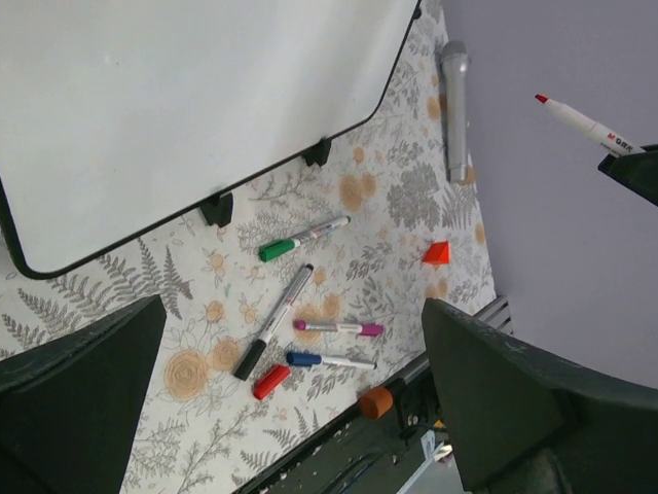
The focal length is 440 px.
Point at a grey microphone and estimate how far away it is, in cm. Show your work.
Pixel: (453, 59)
Opposite edges: (454, 40), (454, 181)
Apparent size = 181 − 40 = 141 px
True size ≈ 23.1 cm
Depth = focal length × true size ÷ apparent size = 440 × 23.1 ÷ 141 = 72.1 cm
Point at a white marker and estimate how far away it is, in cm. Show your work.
Pixel: (617, 144)
Opposite edges: (536, 96), (630, 153)
Apparent size = √((630 − 536)² + (153 − 96)²) = 110 px
True size ≈ 6.0 cm
Depth = focal length × true size ÷ apparent size = 440 × 6.0 ÷ 110 = 24.0 cm
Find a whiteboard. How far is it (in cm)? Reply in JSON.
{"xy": [148, 98], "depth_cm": 25.6}
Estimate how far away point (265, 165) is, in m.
0.406
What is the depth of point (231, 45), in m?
0.282
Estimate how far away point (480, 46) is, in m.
0.777
